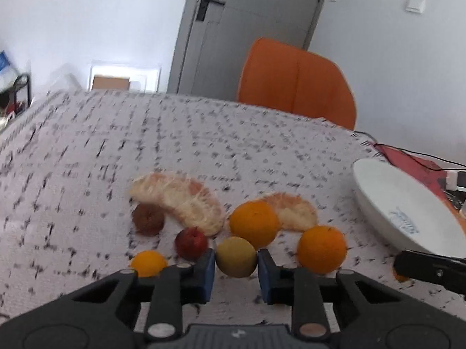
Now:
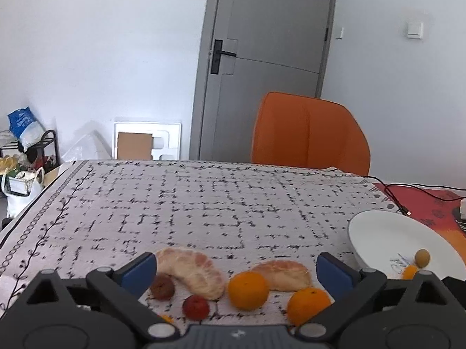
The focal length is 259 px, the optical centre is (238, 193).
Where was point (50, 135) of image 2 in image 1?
[23, 79]
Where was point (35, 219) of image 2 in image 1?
[0, 148]
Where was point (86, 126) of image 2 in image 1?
[62, 68]
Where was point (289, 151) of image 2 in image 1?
[276, 98]
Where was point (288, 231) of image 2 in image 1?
[286, 169]
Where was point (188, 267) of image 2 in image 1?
[180, 195]
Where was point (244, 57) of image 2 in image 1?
[233, 6]
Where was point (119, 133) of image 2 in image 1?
[95, 76]
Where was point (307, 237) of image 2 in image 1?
[306, 177]
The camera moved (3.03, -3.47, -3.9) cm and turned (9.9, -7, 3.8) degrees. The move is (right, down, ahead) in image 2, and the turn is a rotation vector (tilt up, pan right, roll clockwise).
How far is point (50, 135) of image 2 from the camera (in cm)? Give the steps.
Same point in image 1: (23, 79)
Lens distortion: too large to triangulate
Estimated depth ≈ 144.7 cm
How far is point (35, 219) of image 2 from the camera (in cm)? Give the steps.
Same point in image 1: (0, 148)
Lens distortion: too large to triangulate
Estimated depth ≈ 28.3 cm
